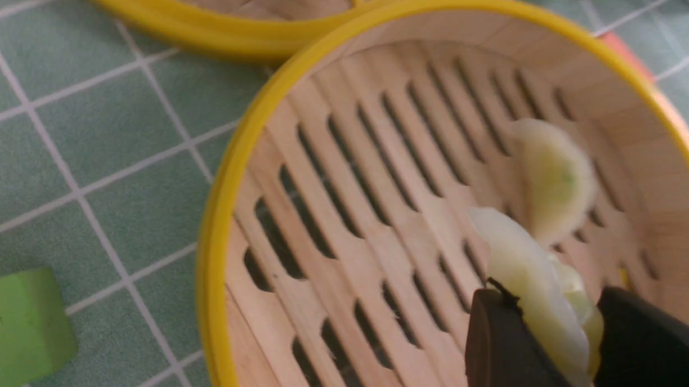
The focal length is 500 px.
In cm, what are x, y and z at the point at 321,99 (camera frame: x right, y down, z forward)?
(-1.0, -4.0, 21.4)

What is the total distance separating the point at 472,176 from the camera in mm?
231

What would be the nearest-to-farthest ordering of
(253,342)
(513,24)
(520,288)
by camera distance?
(520,288) < (253,342) < (513,24)

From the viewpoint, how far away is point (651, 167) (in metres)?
0.220

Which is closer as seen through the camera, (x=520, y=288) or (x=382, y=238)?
(x=520, y=288)

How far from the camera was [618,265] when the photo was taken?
23.2cm

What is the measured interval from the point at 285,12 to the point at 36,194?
13.1cm

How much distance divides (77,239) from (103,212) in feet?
0.047

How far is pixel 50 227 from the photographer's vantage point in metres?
0.203

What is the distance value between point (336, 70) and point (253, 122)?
0.180 ft

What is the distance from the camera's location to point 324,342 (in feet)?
0.657

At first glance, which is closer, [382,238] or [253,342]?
[253,342]

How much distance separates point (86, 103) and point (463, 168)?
0.166 meters

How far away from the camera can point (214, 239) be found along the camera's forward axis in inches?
6.55

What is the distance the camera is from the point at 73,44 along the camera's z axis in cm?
22.1

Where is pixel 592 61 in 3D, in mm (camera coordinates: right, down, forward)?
(104, -55, 211)

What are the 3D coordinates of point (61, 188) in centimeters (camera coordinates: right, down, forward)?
(-11.4, -0.2, 20.7)

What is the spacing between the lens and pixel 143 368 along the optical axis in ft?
0.666

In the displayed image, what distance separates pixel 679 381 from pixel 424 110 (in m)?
0.165

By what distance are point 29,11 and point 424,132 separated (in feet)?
0.582

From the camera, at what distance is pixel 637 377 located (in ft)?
0.321

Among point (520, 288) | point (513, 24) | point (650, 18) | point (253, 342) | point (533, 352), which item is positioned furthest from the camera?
point (650, 18)
